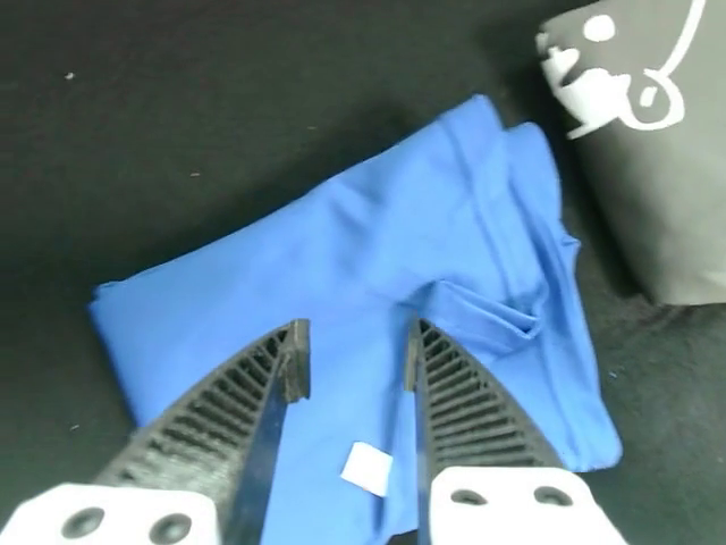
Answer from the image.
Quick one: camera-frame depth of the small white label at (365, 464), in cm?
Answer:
23.0 cm
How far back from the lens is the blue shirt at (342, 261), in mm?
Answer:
242 mm
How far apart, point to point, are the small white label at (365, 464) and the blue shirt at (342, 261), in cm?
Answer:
9.3 cm
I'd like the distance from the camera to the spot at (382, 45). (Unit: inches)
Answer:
10.7 in
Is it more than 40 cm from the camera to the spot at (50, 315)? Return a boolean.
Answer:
false
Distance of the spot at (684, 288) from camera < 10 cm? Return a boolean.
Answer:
false
